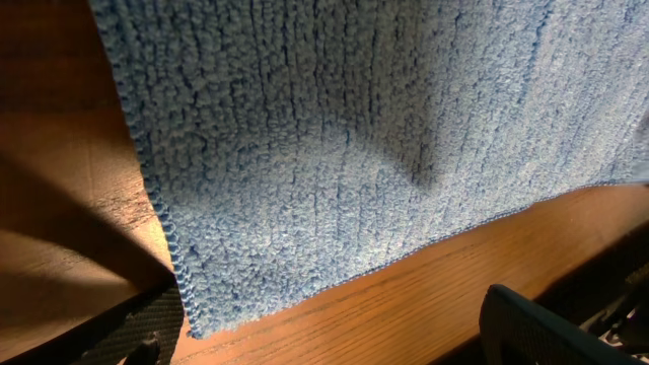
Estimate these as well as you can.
Input: Give me the range from the camera to pixel (x=383, y=45).
(A) 21.8 centimeters
(B) 13.3 centimeters
(C) 8.1 centimeters
Output: C
Input: Between pixel (x=552, y=184) and pixel (x=109, y=67), what's closest to the camera?
(A) pixel (x=552, y=184)
(B) pixel (x=109, y=67)
Output: B
Input: Tell me how far into the scene pixel (x=160, y=347) sits, measured from the camera.
(A) 4.7 centimeters
(B) 15.8 centimeters
(C) 2.5 centimeters
(D) 8.6 centimeters
Output: D
Input: Pixel (x=295, y=134) vs pixel (x=132, y=80): how much deeper into the scene is the first?
(A) 3.5 centimeters
(B) 2.0 centimeters
Output: B
Input: Is the gap between the camera and pixel (x=191, y=31) smaller than 10 centimeters?
(A) Yes
(B) No
Output: A
Input: Determine the distance from pixel (x=295, y=134) to pixel (x=191, y=31).
(A) 6.7 centimeters
(B) 3.1 centimeters
Output: B
